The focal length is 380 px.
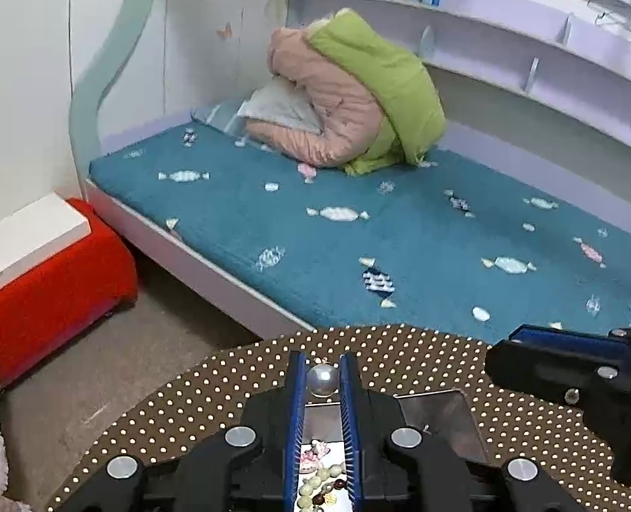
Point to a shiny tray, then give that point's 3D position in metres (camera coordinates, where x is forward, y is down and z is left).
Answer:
(440, 421), at (0.255, 0.123, -0.093)

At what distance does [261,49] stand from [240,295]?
1.35m

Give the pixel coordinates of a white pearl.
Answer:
[325,382]

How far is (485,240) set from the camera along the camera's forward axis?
105.8cm

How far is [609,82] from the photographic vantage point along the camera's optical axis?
101.8 cm

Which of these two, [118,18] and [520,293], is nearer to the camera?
[520,293]

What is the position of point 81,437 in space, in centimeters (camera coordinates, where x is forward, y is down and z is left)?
(84.7, 51.0, 67.2)

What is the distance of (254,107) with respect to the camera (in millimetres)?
1335

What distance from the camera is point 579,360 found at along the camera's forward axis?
0.324 ft

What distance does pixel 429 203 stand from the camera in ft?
3.91

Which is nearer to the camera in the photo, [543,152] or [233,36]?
[543,152]

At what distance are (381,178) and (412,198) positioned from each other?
0.476ft

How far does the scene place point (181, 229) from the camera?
0.97 m

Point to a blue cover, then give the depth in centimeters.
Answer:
(415, 241), 100.9 centimeters

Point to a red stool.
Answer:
[59, 291]

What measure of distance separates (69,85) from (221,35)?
71.0cm

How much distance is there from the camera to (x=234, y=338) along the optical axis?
121.9 centimetres

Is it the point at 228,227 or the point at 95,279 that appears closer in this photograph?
the point at 228,227

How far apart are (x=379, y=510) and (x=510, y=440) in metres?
0.29

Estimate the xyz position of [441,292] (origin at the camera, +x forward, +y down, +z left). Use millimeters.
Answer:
(857, 85, -296)

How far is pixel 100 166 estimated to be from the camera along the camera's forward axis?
1168mm
